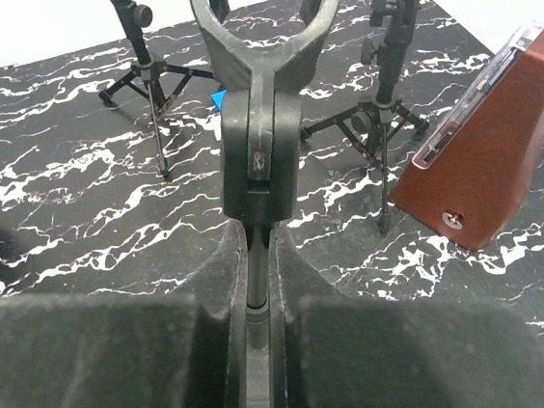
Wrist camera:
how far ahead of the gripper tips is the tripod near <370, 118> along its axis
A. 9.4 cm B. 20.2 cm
B
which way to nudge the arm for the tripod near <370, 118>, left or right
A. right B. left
A
